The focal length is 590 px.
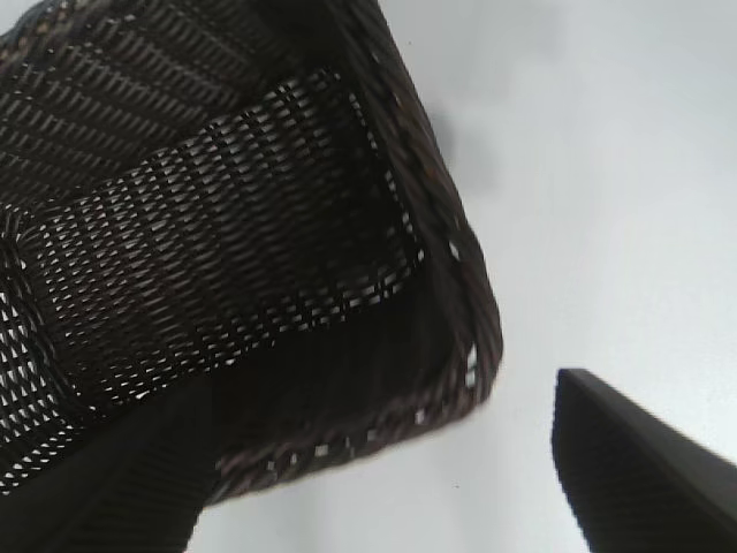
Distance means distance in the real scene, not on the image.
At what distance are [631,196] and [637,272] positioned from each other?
1.59 inches

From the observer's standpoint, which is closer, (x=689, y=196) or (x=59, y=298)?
(x=689, y=196)

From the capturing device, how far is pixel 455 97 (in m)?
0.340

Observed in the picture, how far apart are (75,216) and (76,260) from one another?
1.15 inches

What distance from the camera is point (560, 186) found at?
1.061 ft

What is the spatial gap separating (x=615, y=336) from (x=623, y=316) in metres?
0.012

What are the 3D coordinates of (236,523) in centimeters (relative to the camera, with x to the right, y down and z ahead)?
(-8.2, 15.8, 36.2)

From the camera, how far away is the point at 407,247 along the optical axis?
333mm

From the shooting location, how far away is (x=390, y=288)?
0.335 metres

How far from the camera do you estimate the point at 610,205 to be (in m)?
0.316

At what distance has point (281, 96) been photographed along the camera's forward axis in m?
0.357

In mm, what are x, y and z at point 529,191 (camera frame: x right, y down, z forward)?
(87, -40, 328)

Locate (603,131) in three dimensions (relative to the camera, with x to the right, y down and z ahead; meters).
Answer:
(0.124, -0.071, 0.319)

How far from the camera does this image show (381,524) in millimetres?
339

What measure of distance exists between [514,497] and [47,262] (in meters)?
0.322

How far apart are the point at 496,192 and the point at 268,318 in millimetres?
152

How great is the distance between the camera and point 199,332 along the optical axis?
36.4 centimetres

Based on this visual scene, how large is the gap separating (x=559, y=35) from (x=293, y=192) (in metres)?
0.174

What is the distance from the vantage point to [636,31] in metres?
0.318
